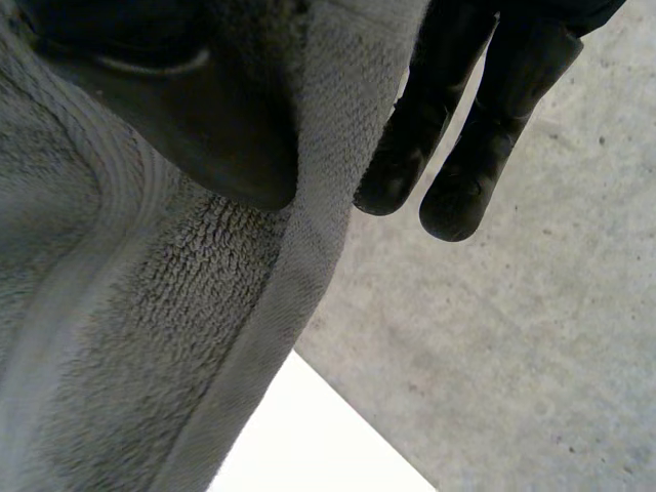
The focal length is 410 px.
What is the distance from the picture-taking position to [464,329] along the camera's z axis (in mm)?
665

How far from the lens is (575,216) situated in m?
0.605

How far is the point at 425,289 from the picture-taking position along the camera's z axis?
685 millimetres

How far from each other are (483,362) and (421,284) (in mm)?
159

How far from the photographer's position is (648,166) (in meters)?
0.572

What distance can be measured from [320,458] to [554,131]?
59.4 centimetres

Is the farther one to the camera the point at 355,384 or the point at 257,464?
the point at 355,384

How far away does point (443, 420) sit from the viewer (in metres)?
0.681

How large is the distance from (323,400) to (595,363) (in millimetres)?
428

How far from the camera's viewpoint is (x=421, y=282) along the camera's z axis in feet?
2.253

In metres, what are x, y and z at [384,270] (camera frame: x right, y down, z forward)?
(0.106, 0.048, 0.708)

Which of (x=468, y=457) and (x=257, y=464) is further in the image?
(x=468, y=457)

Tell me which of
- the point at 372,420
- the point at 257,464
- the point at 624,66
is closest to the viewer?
the point at 257,464

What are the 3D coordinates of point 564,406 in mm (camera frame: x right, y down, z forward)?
(370, 253, 617)

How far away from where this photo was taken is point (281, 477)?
0.491 metres

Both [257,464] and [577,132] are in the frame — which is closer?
[257,464]

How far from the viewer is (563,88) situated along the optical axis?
1.985 ft

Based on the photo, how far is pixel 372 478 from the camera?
601mm

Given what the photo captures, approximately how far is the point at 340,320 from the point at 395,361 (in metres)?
0.119

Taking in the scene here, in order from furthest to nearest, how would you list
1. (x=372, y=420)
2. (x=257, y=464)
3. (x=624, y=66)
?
(x=372, y=420) → (x=624, y=66) → (x=257, y=464)

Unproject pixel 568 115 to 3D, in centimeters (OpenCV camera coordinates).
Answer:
(36.8, -19.2, 60.4)

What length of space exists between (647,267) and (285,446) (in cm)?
57.1

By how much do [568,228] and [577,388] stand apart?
246 mm
